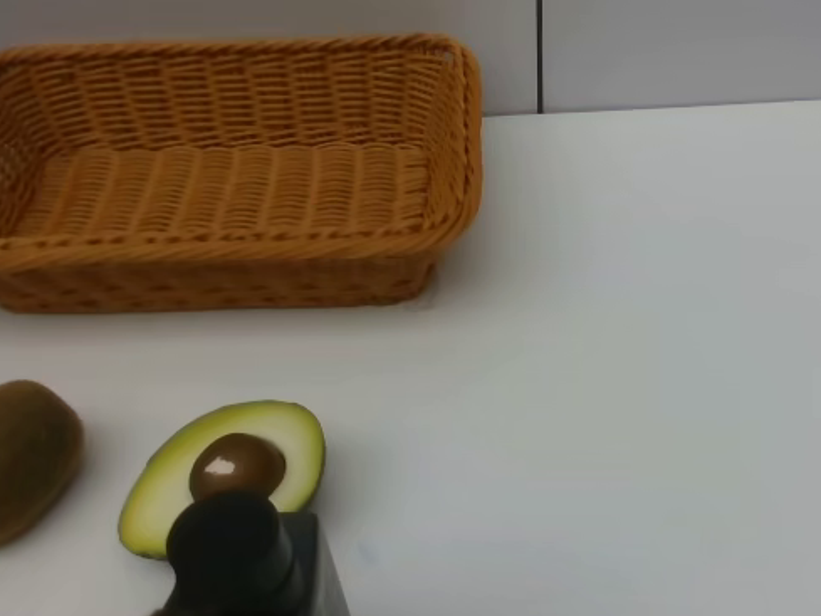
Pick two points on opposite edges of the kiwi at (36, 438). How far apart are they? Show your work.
True span ≈ 6.5 cm
Edge pixels: (36, 383), (36, 524)
Span in the image = 524 - 383 = 141 px
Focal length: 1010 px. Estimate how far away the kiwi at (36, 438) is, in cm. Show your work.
Distance = focal length × true span / span in the image = 1010 × 6.5 / 141 = 46.6 cm
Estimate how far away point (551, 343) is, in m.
0.53
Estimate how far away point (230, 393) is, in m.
0.51
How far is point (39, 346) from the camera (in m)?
0.54
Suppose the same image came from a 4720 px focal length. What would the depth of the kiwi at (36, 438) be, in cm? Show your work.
Distance = focal length × true span / span in the image = 4720 × 6.5 / 141 = 217.6 cm
